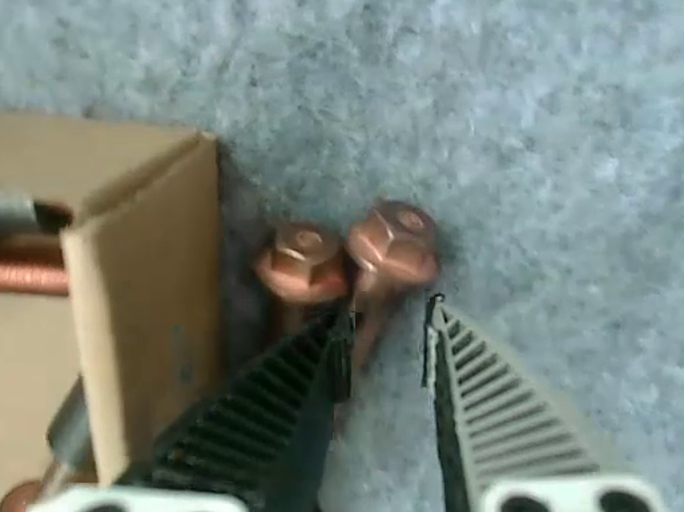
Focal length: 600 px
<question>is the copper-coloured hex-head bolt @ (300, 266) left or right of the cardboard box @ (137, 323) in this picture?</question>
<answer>Right.</answer>
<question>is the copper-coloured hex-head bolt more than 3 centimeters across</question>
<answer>No.</answer>
